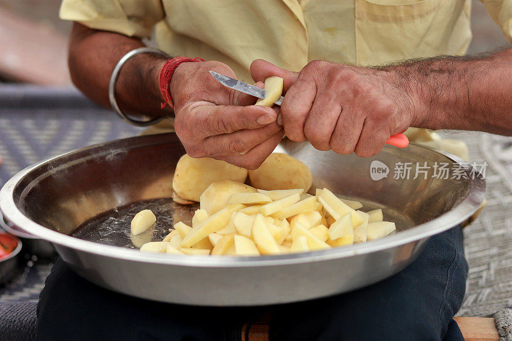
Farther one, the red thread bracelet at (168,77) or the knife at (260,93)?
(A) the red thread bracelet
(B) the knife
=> A
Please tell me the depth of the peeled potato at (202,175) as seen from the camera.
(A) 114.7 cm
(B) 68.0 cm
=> B
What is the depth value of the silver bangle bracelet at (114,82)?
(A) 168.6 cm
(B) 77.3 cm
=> B
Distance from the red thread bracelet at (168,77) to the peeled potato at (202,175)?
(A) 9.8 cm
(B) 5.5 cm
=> A
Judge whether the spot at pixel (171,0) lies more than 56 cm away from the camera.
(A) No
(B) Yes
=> B
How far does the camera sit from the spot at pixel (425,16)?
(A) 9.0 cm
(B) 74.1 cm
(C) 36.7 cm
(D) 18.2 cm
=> B
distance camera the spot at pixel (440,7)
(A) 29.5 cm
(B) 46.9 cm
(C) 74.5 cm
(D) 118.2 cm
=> C
